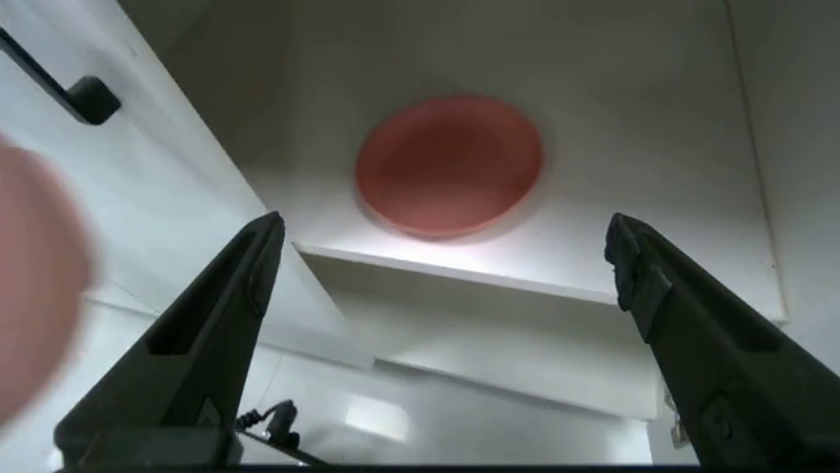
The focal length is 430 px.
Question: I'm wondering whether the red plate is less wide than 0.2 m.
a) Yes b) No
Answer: a

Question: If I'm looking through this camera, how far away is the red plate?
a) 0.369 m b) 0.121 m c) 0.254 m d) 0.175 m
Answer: a

